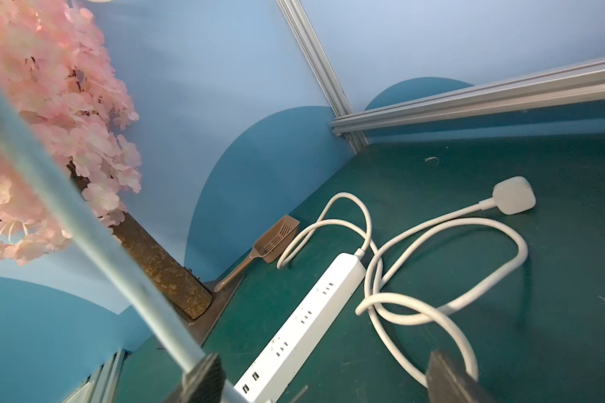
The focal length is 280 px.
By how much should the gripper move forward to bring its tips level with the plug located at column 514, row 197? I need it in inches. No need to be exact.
8
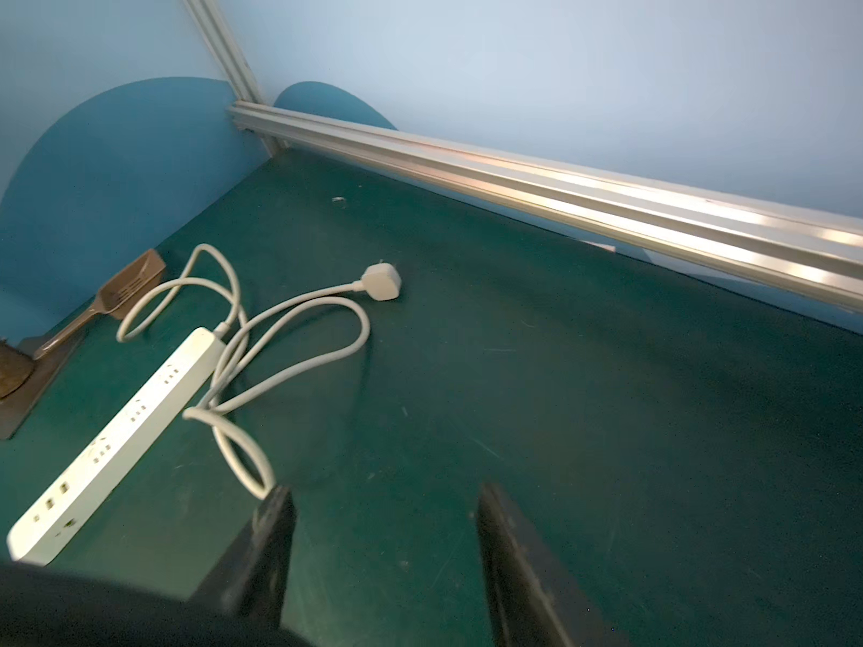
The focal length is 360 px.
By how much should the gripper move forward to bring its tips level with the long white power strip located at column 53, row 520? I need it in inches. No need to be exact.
6
